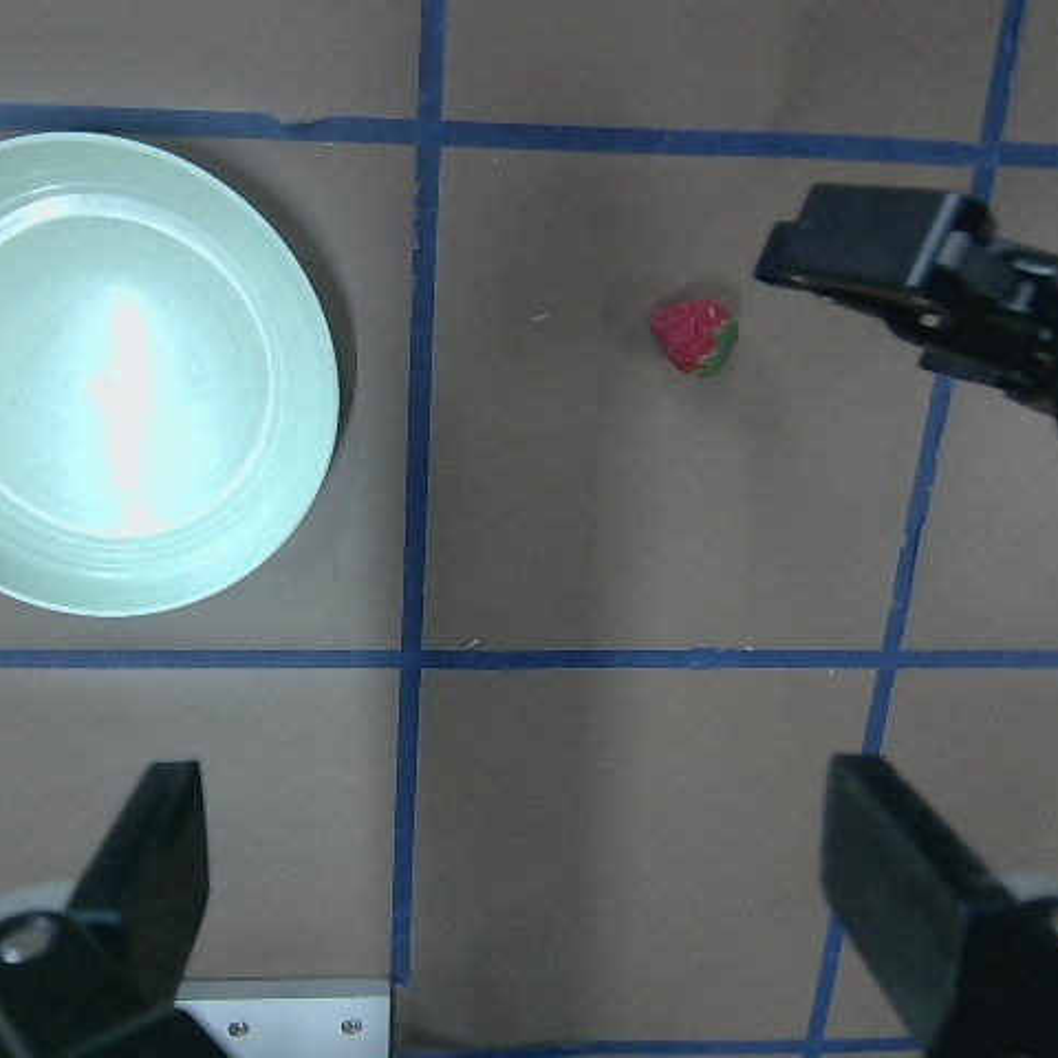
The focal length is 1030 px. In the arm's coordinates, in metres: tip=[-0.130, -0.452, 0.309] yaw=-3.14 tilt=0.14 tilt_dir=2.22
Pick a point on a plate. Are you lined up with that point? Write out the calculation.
Plate: pixel (91, 364)
Going straight down, the gripper lands at: (421, 397)
Error right in the picture ~ -0.140 m
Error up in the picture ~ 0.019 m
Picture right, in the arm's axes = (cos(yaw), sin(yaw)) = (cos(-3.14), sin(-3.14)) = (-1.000, -0.002)
Picture up, in the arm's axes = (-sin(yaw), cos(yaw)) = (0.002, -1.000)
Move = error right * picture right + error up * picture up = -0.140 * (-1.000, -0.002) + 0.019 * (0.002, -1.000) = (0.140, -0.019) m
Goal = tip + move = (-0.130, -0.452) + (0.140, -0.019) = (0.010, -0.471) m
Distance to move = sqrt(0.140**2 + (-0.019)**2) = 0.141 m
Lined up (within 0.02 m)? 0.141 >= 0.02, so no
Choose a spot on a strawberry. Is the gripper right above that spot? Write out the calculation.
Strawberry: pixel (697, 331)
Going straight down, the gripper lands at: (421, 397)
Error right in the picture ~ 0.114 m
Error up in the picture ~ 0.029 m
Picture right, in the arm's axes = (cos(yaw), sin(yaw)) = (cos(-3.14), sin(-3.14)) = (-1.000, -0.002)
Picture up, in the arm's axes = (-sin(yaw), cos(yaw)) = (0.002, -1.000)
Move = error right * picture right + error up * picture up = 0.114 * (-1.000, -0.002) + 0.029 * (0.002, -1.000) = (-0.114, -0.029) m
Goal = tip + move = (-0.130, -0.452) + (-0.114, -0.029) = (-0.244, -0.481) m
Distance to move = sqrt((-0.114)**2 + (-0.029)**2) = 0.118 m
Lined up (within 0.02 m)? 0.118 >= 0.02, so no
